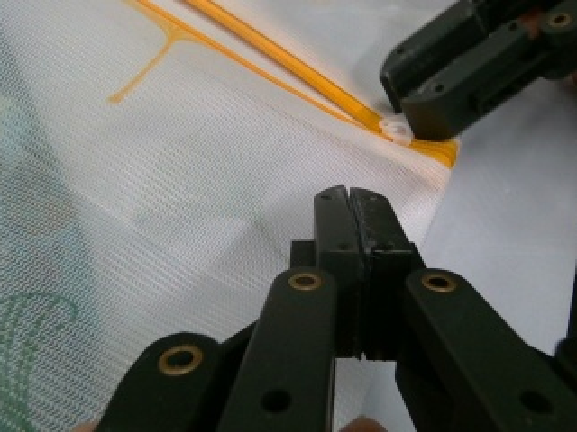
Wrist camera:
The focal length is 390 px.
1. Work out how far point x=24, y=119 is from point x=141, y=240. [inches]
1.8 inches
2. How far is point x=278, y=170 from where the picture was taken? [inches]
4.6 inches
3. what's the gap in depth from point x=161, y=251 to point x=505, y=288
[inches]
0.9 inches
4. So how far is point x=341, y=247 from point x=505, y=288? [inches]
3.2 inches
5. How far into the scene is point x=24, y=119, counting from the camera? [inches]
4.0 inches
